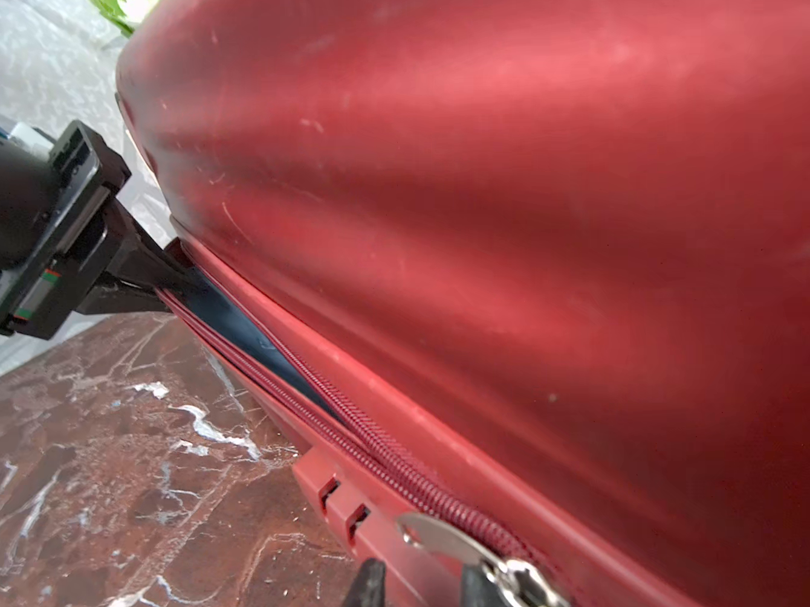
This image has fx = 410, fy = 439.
### Does the silver zipper slider at <529, 595> appear on the right-hand side relative to the gripper?
Yes.

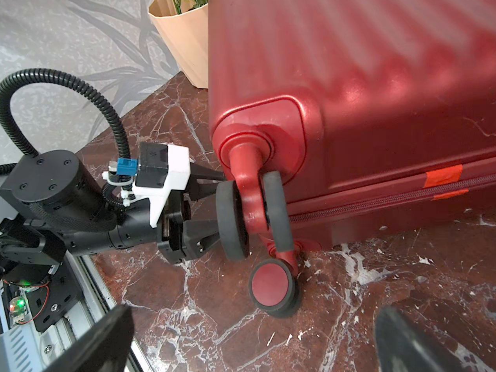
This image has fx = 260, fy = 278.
### Does the wheel at <233, 233> appear on the right-hand side relative to the gripper?
No.

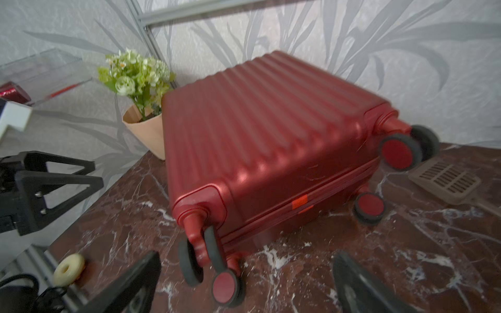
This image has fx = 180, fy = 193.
### Does the wheel at <400, 153> appear on the right-hand side relative to the gripper?
Yes.

